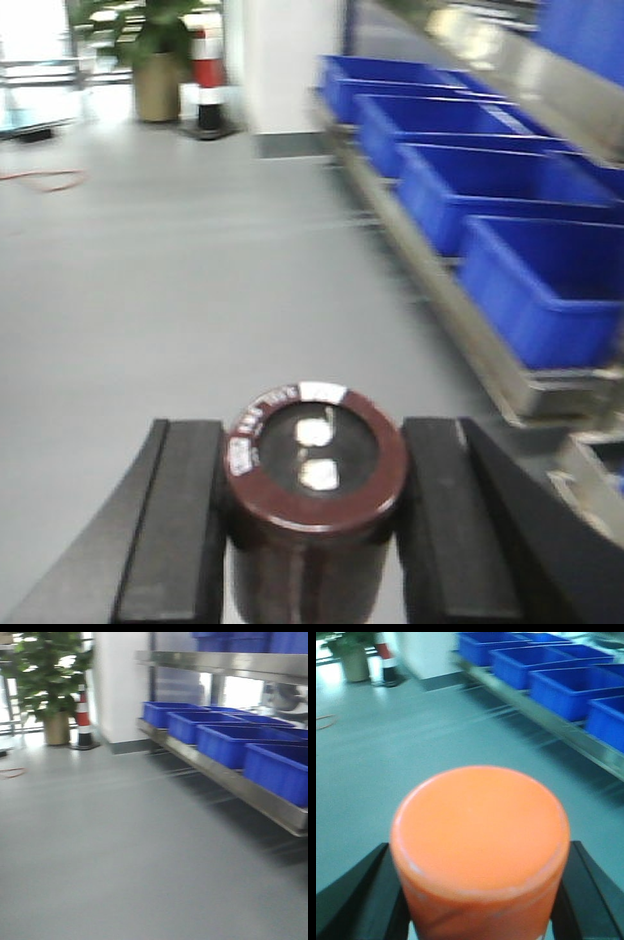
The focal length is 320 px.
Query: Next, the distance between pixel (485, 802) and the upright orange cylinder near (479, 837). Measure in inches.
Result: 0.5
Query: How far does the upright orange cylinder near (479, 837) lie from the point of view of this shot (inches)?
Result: 3.5
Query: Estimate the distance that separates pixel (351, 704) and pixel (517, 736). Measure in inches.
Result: 58.5
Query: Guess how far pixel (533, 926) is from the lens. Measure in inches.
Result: 3.7
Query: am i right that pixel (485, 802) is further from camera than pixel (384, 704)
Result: No
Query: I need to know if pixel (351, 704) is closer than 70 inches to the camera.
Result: No
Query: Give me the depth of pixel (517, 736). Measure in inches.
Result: 88.3
